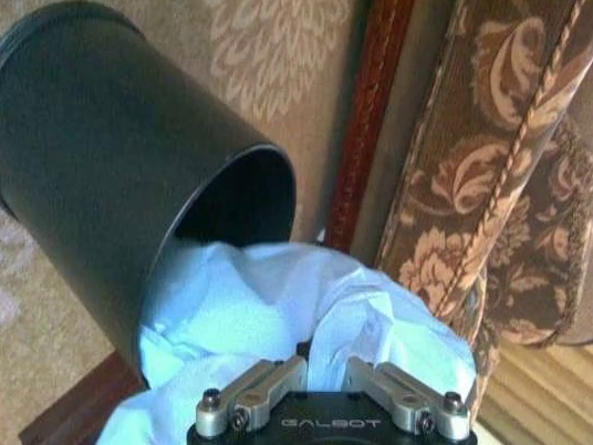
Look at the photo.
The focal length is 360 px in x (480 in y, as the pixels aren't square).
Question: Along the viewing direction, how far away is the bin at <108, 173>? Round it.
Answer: about 30 centimetres

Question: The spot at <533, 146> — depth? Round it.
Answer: about 63 centimetres

